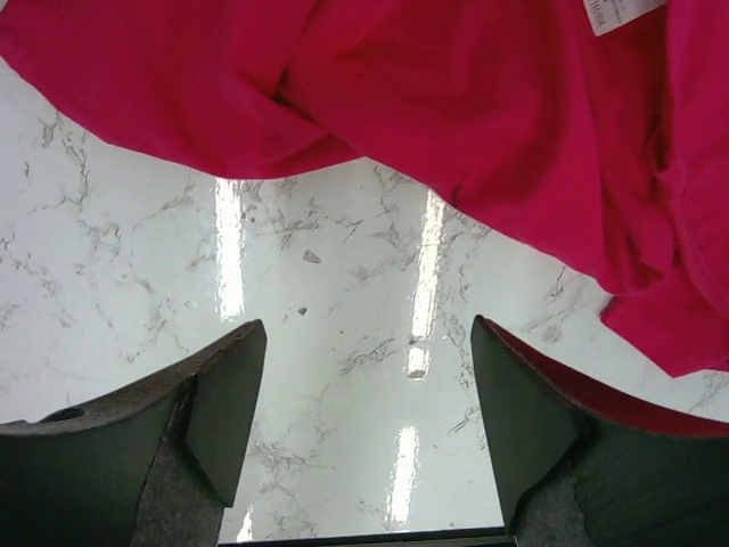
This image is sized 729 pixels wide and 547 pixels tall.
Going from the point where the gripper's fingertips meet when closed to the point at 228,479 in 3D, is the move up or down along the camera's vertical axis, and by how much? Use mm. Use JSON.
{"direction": "down", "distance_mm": 33}

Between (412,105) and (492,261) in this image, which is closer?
(412,105)

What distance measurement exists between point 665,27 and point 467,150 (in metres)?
0.096

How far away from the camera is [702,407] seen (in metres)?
0.333

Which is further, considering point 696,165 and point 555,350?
point 555,350

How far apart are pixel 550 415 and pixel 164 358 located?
0.239 metres

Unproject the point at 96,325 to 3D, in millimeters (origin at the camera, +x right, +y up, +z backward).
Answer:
(-156, -29, -251)

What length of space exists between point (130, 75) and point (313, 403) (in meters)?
0.208

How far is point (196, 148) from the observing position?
0.702 feet

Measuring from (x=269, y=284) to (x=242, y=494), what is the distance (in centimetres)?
15.5

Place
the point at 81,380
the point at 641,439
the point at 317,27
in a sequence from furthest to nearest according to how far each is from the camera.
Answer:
the point at 81,380, the point at 317,27, the point at 641,439

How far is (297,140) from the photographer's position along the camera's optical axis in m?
0.210

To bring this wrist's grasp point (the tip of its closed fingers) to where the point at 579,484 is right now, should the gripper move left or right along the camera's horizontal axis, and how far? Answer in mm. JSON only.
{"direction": "right", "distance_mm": 36}

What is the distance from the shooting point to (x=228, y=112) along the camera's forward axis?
206 mm

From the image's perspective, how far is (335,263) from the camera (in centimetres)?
25.7

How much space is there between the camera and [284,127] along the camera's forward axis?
0.205 metres

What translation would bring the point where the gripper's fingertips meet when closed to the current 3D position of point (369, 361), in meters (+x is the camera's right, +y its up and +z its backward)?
(0.001, -0.036, -0.133)

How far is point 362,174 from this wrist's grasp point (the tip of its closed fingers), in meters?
0.119

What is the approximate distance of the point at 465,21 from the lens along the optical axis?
0.689 feet

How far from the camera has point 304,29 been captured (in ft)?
0.646

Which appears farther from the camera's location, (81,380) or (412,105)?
(81,380)

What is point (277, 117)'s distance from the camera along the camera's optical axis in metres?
0.202

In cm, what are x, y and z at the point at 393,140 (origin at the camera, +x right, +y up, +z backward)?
(1.1, 6.5, -21.6)

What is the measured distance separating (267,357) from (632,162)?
8.98 inches

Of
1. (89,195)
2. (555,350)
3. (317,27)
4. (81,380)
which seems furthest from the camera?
(555,350)

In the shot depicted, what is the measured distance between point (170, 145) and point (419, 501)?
0.289m

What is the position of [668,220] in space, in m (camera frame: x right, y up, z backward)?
(0.154, 0.028, -0.229)
